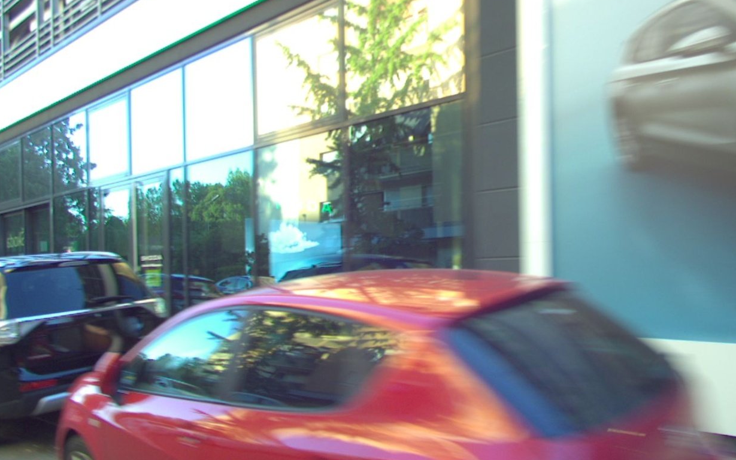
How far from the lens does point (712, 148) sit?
4.32 m

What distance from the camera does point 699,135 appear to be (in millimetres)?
4390

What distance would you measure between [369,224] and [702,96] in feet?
69.3

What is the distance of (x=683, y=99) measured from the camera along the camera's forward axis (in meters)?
4.48

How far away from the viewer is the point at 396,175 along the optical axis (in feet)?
90.4

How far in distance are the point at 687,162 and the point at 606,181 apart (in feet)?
1.98

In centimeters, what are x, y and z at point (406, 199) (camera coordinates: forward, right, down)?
(2913, 185, -139)

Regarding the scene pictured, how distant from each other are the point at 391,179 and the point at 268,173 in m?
13.8

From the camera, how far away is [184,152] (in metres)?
9.23

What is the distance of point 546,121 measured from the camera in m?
5.14

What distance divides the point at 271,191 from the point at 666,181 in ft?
118

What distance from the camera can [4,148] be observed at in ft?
48.2

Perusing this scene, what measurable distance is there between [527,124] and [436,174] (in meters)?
19.3

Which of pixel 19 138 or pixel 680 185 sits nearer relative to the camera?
pixel 680 185

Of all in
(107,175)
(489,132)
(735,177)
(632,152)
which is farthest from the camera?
(107,175)

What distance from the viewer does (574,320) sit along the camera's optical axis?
6.86ft

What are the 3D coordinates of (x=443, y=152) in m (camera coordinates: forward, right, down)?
(24.27, 3.04, -3.00)

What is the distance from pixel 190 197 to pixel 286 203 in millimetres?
28960

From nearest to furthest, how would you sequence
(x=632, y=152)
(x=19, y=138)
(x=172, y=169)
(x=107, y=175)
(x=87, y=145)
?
1. (x=632, y=152)
2. (x=172, y=169)
3. (x=107, y=175)
4. (x=87, y=145)
5. (x=19, y=138)

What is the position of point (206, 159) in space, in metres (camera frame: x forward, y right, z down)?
(8.88, -2.38, -1.00)

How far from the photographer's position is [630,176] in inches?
184

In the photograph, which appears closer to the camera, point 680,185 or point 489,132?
point 680,185

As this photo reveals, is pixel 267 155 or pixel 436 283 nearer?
pixel 436 283
